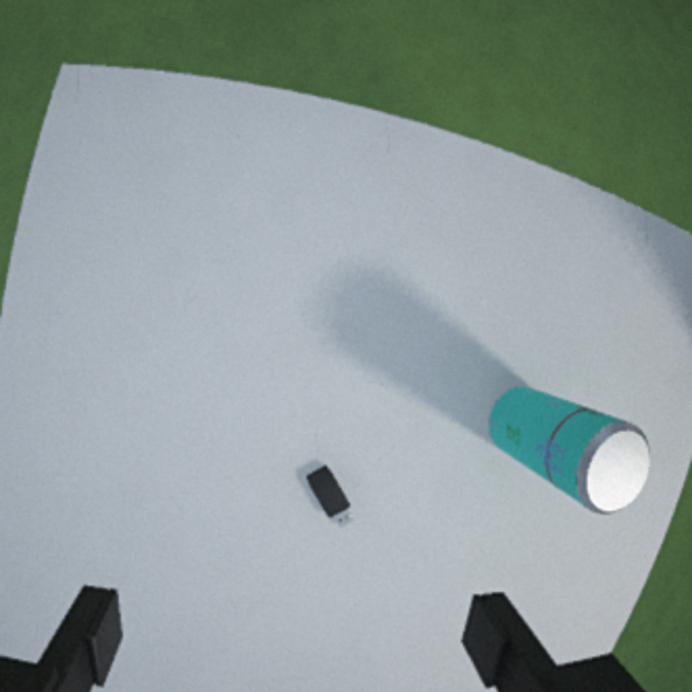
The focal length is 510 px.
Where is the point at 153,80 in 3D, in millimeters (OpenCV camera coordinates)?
(-135, -200, 323)

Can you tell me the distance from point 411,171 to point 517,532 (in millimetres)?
295

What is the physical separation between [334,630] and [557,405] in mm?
251

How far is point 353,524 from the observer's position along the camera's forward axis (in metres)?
0.37

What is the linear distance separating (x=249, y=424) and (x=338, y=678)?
246 millimetres

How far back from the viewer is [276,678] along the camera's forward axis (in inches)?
14.65

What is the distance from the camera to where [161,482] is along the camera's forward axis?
0.35 metres

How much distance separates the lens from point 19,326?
322mm

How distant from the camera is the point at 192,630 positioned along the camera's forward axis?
0.36 m

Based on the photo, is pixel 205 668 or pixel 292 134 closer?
pixel 292 134

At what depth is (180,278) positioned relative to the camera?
33.8 centimetres

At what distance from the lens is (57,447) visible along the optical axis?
1.092 feet

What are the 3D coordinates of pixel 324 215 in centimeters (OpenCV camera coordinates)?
(-1.4, -9.1, 34.8)

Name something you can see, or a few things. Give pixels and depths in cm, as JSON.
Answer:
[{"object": "can", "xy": [572, 447], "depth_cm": 26.0}, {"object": "plug", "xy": [330, 495], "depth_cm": 35.5}]

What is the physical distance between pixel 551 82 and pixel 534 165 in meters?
0.91

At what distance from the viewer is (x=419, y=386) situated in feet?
1.20
